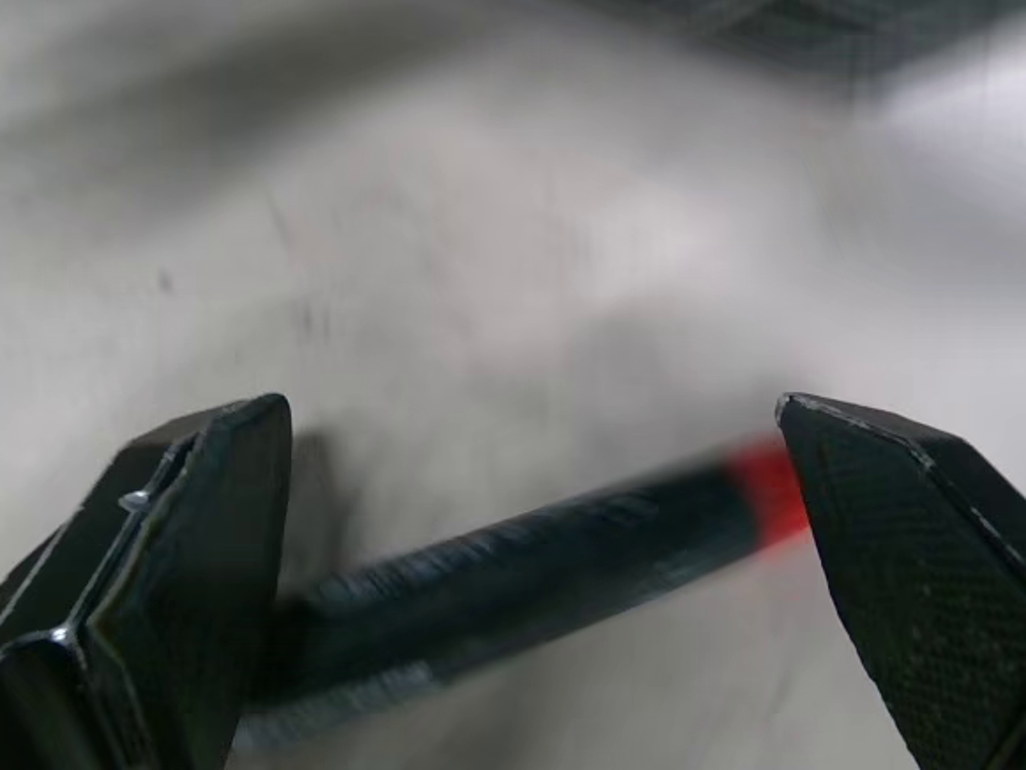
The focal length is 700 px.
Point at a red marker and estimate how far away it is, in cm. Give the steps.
Pixel: (514, 587)
Edges: (486, 527), (530, 646)
Apparent span = √((530 - 486)² + (646 - 527)²) = 127 px
Physical span ≈ 1.7 cm
Distance = focal length × physical span / apparent span = 700 × 1.7 / 127 = 9.4 cm
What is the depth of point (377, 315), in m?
0.119
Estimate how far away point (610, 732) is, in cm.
9.5
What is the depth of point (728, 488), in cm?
10.8
